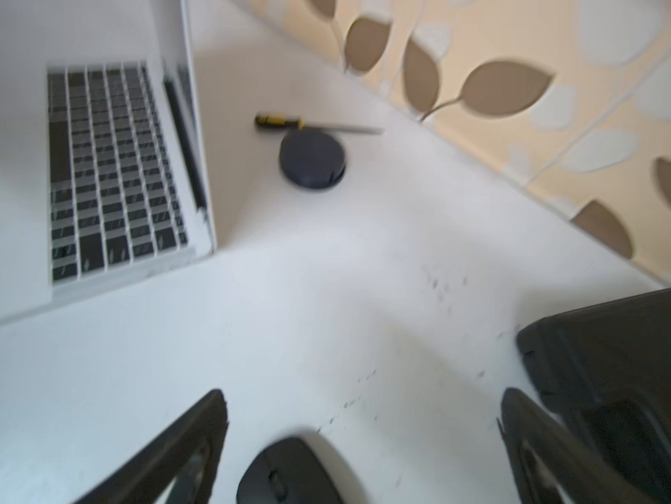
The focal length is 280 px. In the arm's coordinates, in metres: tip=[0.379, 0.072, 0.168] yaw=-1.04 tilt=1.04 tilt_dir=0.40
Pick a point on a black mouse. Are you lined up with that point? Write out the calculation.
Black mouse: at (295, 471)
Spot straight below the gripper: (313, 429)
Gap right in the image ~ -0.011 m
Gap up in the image ~ -0.025 m
Image right, in the arm's axes = (cos(yaw), sin(yaw)) = (cos(-1.04), sin(-1.04)) = (0.506, -0.862)
Image up, in the arm's axes = (-sin(yaw), cos(yaw)) = (0.862, 0.506)
Move = gap right * image right + gap up * image up = -0.011 * (0.506, -0.862) + (-0.025) * (0.862, 0.506) = (-0.027, -0.003) m
Target = tip + move = (0.379, 0.072) + (-0.027, -0.003) = (0.352, 0.069) m
Distance to move = sqrt((-0.027)**2 + (-0.003)**2) = 0.027 m
Lined up (within 0.02 m)? 0.027 >= 0.02, so no
